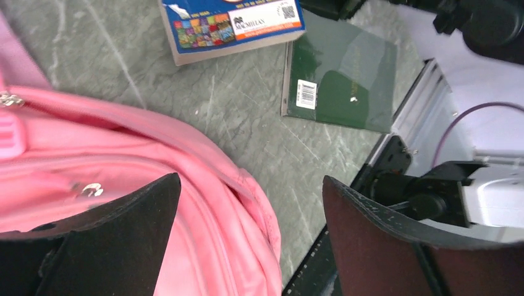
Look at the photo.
| pixel of the green notebook | x=346, y=80 |
